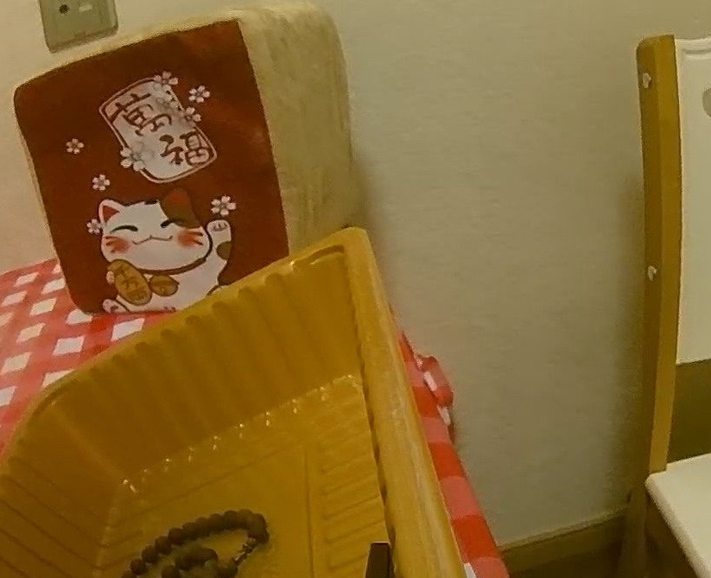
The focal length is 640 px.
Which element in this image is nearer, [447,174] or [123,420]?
[123,420]

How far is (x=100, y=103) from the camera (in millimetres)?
457

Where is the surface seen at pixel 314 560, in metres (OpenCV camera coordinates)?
(-0.015, 0.093, 0.208)

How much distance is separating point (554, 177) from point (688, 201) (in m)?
0.21

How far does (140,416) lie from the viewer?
32.9cm

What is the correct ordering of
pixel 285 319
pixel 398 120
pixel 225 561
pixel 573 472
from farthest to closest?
pixel 573 472 → pixel 398 120 → pixel 285 319 → pixel 225 561

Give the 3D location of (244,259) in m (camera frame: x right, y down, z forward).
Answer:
(-0.083, -0.023, 0.478)

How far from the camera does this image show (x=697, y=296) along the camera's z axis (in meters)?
0.65

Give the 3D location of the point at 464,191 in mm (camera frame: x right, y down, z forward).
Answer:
(132, -123, 787)

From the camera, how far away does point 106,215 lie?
49.9 centimetres

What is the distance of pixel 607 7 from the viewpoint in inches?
27.97

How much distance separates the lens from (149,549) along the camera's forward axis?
25.1 centimetres

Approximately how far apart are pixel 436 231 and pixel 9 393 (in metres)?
0.53

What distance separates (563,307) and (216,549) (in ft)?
2.40

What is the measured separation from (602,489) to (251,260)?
826 mm

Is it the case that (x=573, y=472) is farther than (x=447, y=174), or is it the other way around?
(x=573, y=472)

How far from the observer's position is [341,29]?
68.8 centimetres

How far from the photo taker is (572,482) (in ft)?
3.30

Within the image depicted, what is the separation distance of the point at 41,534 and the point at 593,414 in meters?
0.88

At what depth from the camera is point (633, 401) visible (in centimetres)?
95.7

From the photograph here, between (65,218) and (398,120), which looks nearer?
(65,218)

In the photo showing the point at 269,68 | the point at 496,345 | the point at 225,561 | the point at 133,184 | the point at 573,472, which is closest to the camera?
the point at 225,561

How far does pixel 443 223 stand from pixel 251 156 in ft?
1.31
